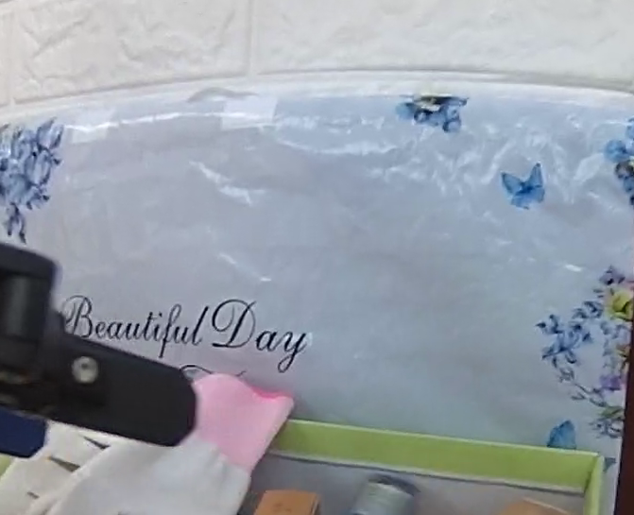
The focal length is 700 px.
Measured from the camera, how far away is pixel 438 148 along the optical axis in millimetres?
308

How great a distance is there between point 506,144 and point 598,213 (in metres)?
0.050

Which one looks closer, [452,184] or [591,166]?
[591,166]

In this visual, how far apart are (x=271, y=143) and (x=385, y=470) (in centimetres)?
16.7

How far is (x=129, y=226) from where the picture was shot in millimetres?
384

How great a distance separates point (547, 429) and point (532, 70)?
168mm

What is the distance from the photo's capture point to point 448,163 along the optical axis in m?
0.307

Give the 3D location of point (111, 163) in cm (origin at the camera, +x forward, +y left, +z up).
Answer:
(38.6, 11.7, 5.6)

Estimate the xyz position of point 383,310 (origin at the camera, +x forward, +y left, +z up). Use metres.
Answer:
(0.328, -0.031, -0.025)

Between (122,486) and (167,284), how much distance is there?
0.450ft

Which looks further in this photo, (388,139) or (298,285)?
(298,285)

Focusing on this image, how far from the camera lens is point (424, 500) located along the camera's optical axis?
0.316 metres

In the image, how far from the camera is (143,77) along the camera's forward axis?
0.399 m

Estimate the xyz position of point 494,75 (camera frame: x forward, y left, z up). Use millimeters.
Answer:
(317, -79, 88)

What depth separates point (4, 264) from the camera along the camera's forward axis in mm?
103

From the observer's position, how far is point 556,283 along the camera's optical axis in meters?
0.293

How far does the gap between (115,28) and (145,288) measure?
160mm

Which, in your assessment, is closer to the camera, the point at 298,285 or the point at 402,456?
the point at 402,456

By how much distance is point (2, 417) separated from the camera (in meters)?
0.206

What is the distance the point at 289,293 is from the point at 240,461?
8.6cm

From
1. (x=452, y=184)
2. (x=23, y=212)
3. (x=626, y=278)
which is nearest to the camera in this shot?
(x=626, y=278)

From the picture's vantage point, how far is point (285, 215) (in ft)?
1.127

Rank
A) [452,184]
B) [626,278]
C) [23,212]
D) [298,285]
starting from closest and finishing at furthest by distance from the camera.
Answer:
[626,278]
[452,184]
[298,285]
[23,212]
